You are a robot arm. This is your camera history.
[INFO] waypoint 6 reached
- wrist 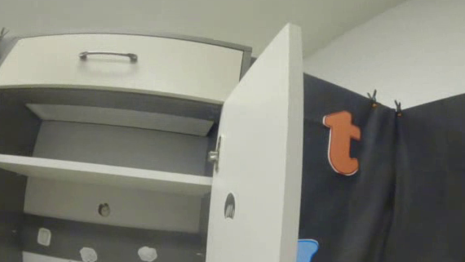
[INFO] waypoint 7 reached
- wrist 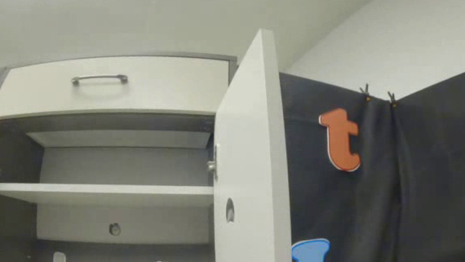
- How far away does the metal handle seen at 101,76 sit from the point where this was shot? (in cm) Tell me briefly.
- 46.4 cm or so.
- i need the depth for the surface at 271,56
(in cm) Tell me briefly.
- Depth: 25.6 cm.
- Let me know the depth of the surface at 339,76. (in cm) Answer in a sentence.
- I'd say 178.2 cm.
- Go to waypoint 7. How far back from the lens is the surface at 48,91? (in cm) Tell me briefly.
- Close to 43.7 cm.
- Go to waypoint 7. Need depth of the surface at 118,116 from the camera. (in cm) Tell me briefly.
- Somewhere near 47.7 cm.
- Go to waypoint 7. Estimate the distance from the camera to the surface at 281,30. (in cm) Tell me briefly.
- 211.4 cm from the camera.
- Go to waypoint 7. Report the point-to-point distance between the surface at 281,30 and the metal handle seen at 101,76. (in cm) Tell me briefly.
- Just about 197.0 cm.
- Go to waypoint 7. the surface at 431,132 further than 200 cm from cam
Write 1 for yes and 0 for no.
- 0
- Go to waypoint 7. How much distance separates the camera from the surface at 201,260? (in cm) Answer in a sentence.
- That's 62.9 cm.
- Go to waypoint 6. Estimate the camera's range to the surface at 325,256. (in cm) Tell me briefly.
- About 72.0 cm from the camera.
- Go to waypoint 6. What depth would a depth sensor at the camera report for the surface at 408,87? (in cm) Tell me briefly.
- 122.8 cm, roughly.
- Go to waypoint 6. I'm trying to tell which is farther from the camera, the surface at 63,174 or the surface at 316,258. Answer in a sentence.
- The surface at 316,258 is the farther one.
